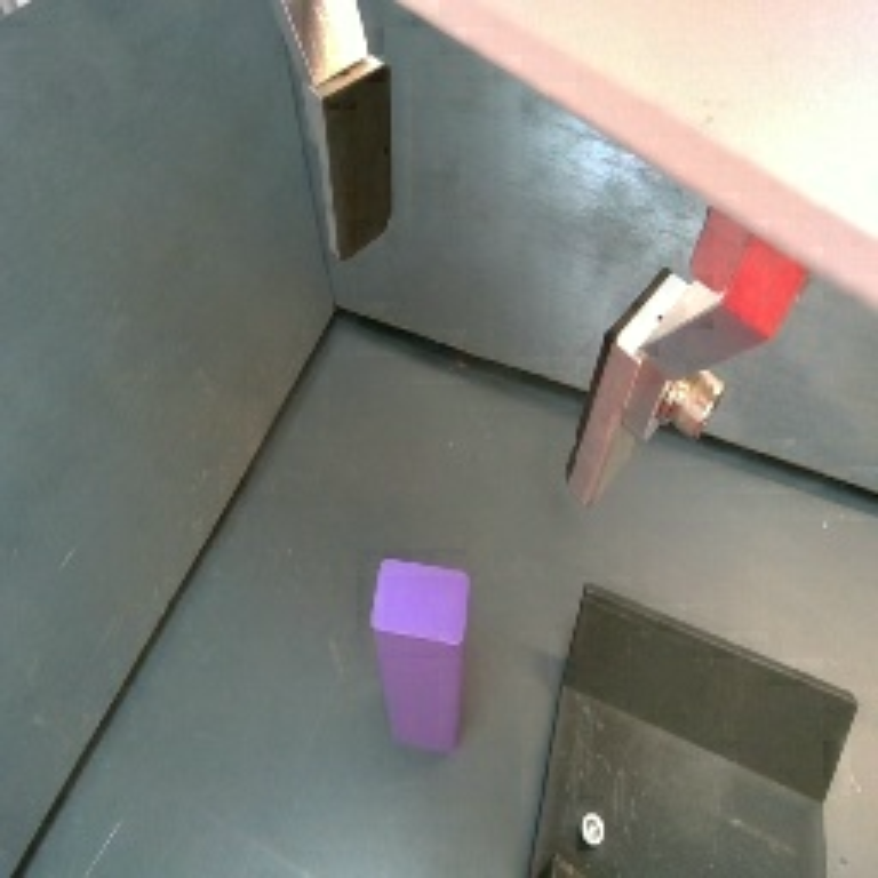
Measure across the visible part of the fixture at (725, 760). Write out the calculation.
Actual size ≈ 12.2 cm
Endpoints: (556, 729), (832, 781)
Size in the image = sqrt((832 - 556)^2 + (781 - 729)^2) = 281 px
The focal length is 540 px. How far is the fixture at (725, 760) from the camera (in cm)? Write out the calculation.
Distance from the camera = focal length * actual size / size in the image = 540 * 12.2 / 281 = 23.4 cm
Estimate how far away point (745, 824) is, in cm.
23.7
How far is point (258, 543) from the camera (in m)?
0.317
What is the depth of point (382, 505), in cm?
32.8
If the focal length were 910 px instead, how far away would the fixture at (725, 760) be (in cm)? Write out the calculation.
Distance from the camera = focal length * actual size / size in the image = 910 * 12.2 / 281 = 39.5 cm
